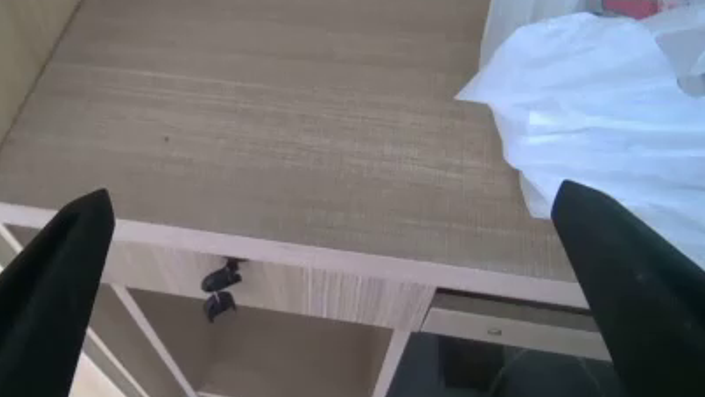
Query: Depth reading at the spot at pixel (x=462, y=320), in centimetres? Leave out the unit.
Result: 42.7
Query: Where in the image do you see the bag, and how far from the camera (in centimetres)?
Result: (x=644, y=71), 27.9 centimetres
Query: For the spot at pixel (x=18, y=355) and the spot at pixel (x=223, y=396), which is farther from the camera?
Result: spot at pixel (x=223, y=396)
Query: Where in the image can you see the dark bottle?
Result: dark bottle not found
